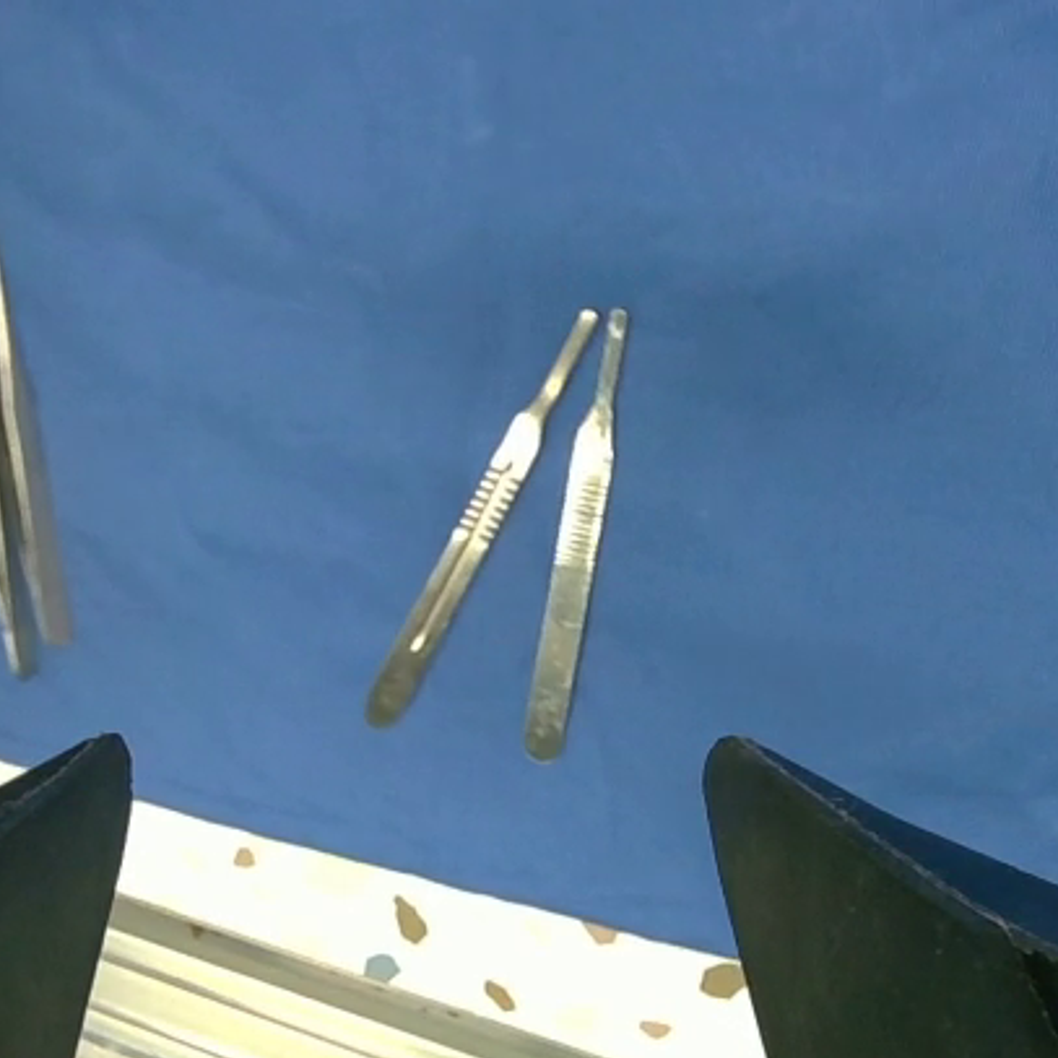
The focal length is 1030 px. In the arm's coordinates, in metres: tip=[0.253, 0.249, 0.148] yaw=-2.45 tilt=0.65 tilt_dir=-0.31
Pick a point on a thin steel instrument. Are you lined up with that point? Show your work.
Thin steel instrument: at (513, 461)
Spot straight below the gripper: (615, 553)
Error right in the image ≈ -0.028 m
Error up in the image ≈ 0.022 m
Image right, in the arm's axes = (cos(yaw), sin(yaw)) = (cos(-2.45), sin(-2.45)) = (-0.770, -0.638)
Image up, in the arm's axes = (-sin(yaw), cos(yaw)) = (0.638, -0.770)
Move = error right · image right + error up · image up = -0.028 · (-0.770, -0.638) + 0.022 · (0.638, -0.770) = (0.036, 0.001) m
Target = tip + move = (0.253, 0.249) + (0.036, 0.001) = (0.289, 0.250) m
Length of the move = √(0.036² + 0.001²) = 0.036 m
Lined up (within 0.02 m)? 0.036 ≥ 0.02, so no
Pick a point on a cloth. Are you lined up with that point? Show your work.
Cloth: at (916, 245)
Spot straight below the gripper: (615, 553)
Error right in the image ≈ 0.060 m
Error up in the image ≈ 0.074 m
Image right, in the arm's axes = (cos(yaw), sin(yaw)) = (cos(-2.45), sin(-2.45)) = (-0.770, -0.638)
Image up, in the arm's axes = (-sin(yaw), cos(yaw)) = (0.638, -0.770)
Move = error right · image right + error up · image up = 0.060 · (-0.770, -0.638) + 0.074 · (0.638, -0.770) = (0.001, -0.095) m
Target = tip + move = (0.253, 0.249) + (0.001, -0.095) = (0.254, 0.154) m
Length of the move = √(0.001² + (-0.095)²) = 0.095 m
Lined up (within 0.02 m)? 0.095 ≥ 0.02, so no
